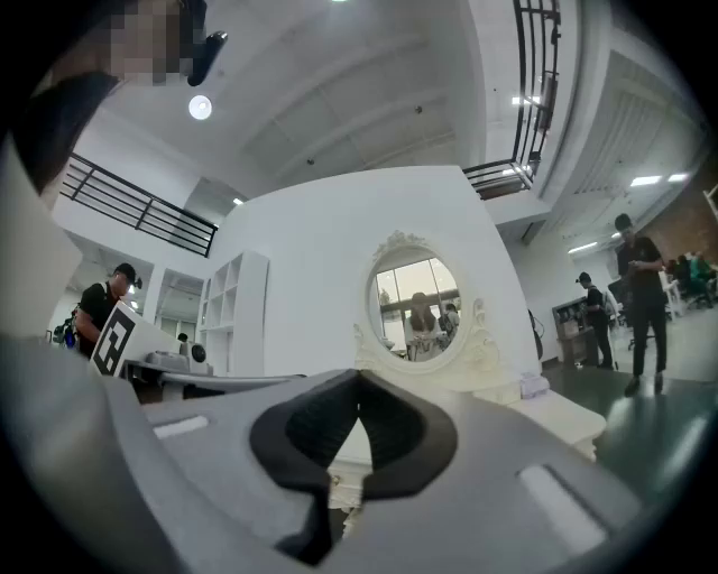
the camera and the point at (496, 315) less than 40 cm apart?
Nope

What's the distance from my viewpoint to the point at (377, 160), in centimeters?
Roughly 435.4 cm

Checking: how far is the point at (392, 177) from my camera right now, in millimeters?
Roughly 1102 mm

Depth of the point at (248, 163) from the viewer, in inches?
Roughly 140.5 in

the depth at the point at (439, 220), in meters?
Roughly 0.856 m

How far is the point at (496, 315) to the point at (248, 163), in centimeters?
Roughly 593.5 cm

